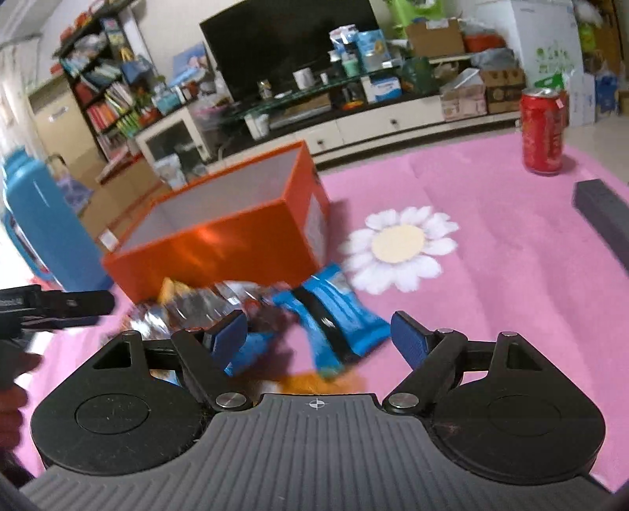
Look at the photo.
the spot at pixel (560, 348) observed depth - 15.7 cm
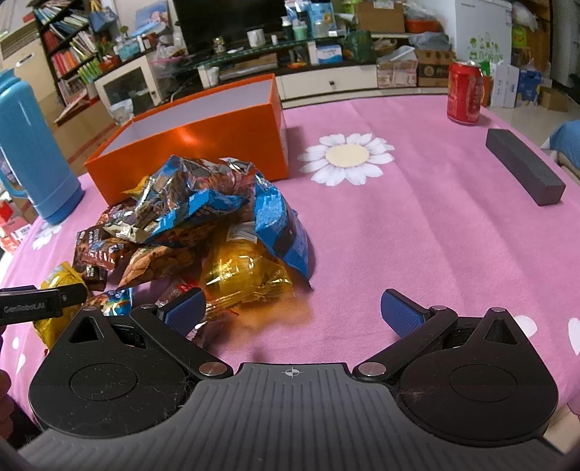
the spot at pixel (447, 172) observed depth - 30.6 cm
